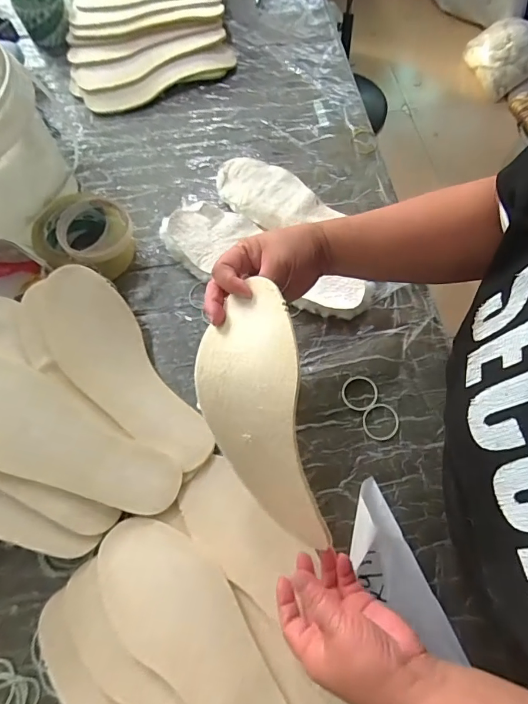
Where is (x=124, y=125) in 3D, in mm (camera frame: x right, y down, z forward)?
(-219, -364, 694)

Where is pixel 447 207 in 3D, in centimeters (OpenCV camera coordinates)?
(17.3, -13.6, 38.2)

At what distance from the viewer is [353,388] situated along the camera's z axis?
1.730 ft

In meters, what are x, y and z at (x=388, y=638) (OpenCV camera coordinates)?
(0.100, 0.221, 0.355)

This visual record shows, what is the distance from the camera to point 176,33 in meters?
0.710

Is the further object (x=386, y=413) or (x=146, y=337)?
(x=146, y=337)

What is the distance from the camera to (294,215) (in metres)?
0.600

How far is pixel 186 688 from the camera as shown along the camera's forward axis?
1.399 ft

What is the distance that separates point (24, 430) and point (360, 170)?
1.789 feet

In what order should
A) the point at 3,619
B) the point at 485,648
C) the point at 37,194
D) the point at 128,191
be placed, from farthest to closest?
the point at 128,191 → the point at 37,194 → the point at 3,619 → the point at 485,648

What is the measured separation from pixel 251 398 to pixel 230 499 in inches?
6.51

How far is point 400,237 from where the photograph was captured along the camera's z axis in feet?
1.317

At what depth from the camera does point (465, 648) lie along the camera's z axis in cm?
42.5

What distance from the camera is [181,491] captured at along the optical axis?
0.496 meters

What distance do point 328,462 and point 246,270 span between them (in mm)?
240

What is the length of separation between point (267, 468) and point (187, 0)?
0.782 meters

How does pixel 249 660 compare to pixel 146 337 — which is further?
pixel 146 337

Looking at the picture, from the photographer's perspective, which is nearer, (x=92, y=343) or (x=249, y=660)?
(x=249, y=660)

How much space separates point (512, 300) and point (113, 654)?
0.451 meters

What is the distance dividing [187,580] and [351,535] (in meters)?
0.170

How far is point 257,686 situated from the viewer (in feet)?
1.414

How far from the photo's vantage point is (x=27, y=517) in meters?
0.452

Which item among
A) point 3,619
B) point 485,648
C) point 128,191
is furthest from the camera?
point 128,191
